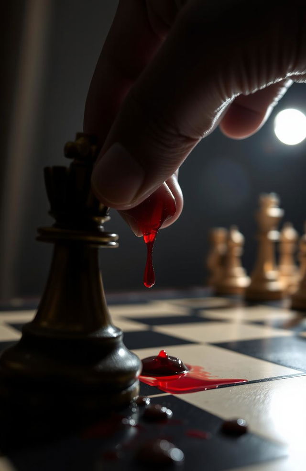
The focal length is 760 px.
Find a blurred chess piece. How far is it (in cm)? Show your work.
Pixel: (266, 252)
Edge pixels: (263, 300), (270, 193)
Size in pixels = √((270 − 263)² + (300 − 193)²) = 107 px
True size ≈ 8.3 cm
Distance from the camera = focal length × true size / size in pixels = 760 × 8.3 / 107 = 59.0 cm
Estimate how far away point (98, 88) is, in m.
0.315
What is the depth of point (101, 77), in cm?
31.7
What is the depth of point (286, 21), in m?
0.238
